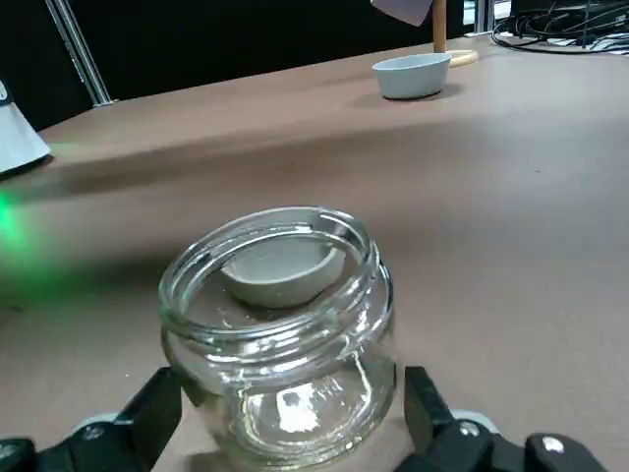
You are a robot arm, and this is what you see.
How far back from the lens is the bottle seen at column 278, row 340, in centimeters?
I'd say 11.4 centimeters.

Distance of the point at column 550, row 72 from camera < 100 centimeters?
yes

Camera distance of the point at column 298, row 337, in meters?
The point at column 298, row 337 sits about 0.115 meters away.

